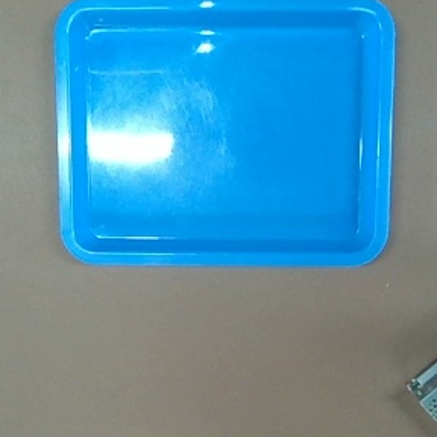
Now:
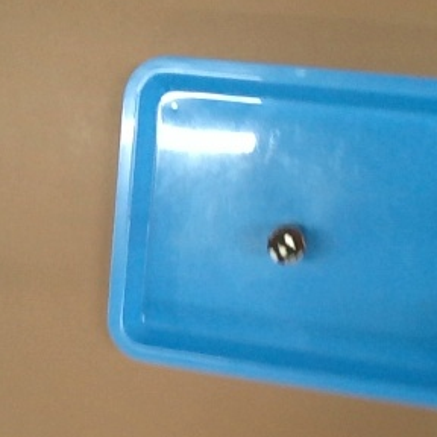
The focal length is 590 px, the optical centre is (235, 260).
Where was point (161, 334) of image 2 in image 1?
[110, 242]
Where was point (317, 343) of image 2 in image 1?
[245, 232]
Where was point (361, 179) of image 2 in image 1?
[263, 87]
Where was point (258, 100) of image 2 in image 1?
[170, 29]
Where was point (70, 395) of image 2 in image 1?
[33, 311]
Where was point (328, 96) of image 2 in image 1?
[227, 19]
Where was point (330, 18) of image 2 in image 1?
out of view
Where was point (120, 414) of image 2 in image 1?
[81, 322]
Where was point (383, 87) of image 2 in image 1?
[270, 5]
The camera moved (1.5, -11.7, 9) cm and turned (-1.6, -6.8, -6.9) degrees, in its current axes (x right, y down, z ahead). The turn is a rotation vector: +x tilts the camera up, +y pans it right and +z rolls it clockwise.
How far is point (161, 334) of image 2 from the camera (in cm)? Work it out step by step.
In image 1: (110, 242)
Lens distortion: small
Without the rotation = (110, 242) rotated by (1.6, 6.8, 6.9) degrees = (185, 215)
Shift in y = 215 - 334 = -119 px
Pixels from centre = 215 - 260 = -45 px
Depth = (focal length * move down - pixels from centre * move ahead) / shift = (590 * (-11.7) - (-45) * 9) / (-119) = (-6903 - (-405)) / (-119) = -6498 / (-119) = 54.6 cm
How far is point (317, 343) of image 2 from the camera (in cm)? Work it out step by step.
In image 1: (245, 232)
Lens distortion: small
Without the rotation = (245, 232) rotated by (1.6, 6.8, 6.9) degrees = (320, 221)
Shift in y = 221 - 343 = -122 px
Pixels from centre = 221 - 260 = -39 px
Depth = (focal length * move down - pixels from centre * move ahead) / shift = (590 * (-11.7) - (-39) * 9) / (-122) = (-6903 - (-351)) / (-122) = -6552 / (-122) = 53.7 cm
